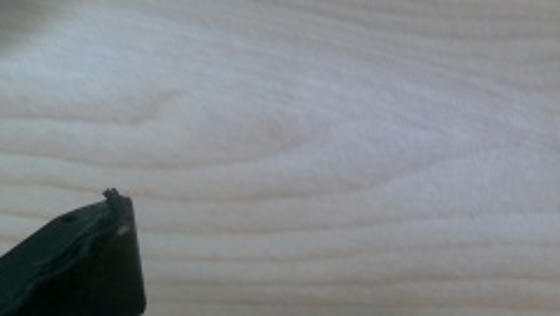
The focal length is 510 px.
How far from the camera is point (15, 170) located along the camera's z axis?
6.78 inches

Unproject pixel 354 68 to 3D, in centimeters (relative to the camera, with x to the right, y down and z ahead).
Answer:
(2.5, -3.0, 17.0)

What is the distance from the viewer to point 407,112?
6.55 inches

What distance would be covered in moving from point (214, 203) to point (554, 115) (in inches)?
4.64

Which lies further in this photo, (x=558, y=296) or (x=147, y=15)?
(x=147, y=15)

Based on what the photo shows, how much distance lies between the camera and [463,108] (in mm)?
165

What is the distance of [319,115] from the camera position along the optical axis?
0.168m

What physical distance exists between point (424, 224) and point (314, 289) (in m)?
0.041

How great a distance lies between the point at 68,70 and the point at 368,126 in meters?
0.099

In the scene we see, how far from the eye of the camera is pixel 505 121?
16.4cm

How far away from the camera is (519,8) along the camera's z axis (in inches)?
6.66

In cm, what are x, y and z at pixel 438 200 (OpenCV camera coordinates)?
(5.2, 1.4, 16.2)

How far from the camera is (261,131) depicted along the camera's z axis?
16.9 cm

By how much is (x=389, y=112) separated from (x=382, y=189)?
0.085ft

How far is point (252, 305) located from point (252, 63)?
3.10 inches

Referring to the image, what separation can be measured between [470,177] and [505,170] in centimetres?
1.2

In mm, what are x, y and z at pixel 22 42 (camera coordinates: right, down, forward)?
(-83, -37, 178)

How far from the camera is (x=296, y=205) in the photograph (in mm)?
165

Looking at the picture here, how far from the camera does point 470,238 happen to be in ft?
0.522
